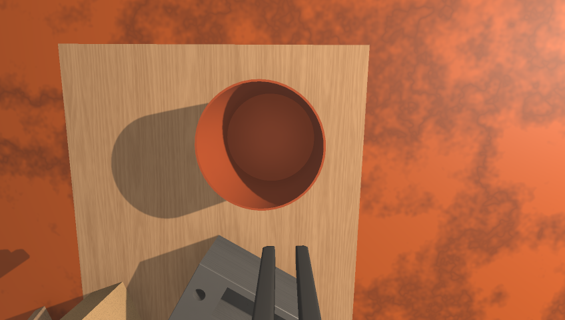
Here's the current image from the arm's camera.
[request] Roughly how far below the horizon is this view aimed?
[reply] about 80 deg
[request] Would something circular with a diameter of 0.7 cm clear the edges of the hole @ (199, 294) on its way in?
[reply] yep
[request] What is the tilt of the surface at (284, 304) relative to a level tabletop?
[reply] about 90 deg
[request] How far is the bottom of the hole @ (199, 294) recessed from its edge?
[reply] about 1.4 cm
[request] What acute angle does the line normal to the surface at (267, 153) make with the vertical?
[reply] about 0 deg
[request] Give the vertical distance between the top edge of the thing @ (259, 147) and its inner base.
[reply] about 8.4 cm
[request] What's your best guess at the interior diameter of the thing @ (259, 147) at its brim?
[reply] about 10.8 cm
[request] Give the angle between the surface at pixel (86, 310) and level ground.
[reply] about 90 deg
